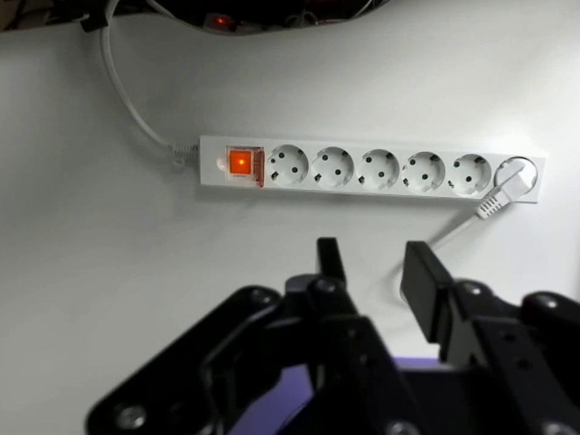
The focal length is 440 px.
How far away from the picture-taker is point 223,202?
0.47 meters

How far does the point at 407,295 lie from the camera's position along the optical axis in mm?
168

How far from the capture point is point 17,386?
1.805ft

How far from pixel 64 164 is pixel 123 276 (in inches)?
5.33

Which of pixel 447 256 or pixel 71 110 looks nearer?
pixel 71 110

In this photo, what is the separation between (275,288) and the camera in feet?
1.64

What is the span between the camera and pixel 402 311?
0.50 metres

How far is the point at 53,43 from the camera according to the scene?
16.99 inches

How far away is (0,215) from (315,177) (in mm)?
345

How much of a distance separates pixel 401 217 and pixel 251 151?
17.2 centimetres

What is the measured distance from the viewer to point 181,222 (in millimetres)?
481

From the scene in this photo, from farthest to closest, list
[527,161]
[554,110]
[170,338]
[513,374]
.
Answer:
[170,338] → [554,110] → [527,161] → [513,374]

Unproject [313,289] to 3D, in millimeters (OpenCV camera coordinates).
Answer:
(7, 21, 126)

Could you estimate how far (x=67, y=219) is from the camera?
1.587 feet

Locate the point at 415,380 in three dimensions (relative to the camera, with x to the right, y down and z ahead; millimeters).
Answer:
(26, 34, 92)

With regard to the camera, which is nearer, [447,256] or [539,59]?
[539,59]

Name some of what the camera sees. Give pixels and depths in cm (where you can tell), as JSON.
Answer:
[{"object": "clear cover", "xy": [260, 168]}, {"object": "white adapter", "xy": [379, 171], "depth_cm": 43.5}]

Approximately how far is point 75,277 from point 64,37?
0.833 feet
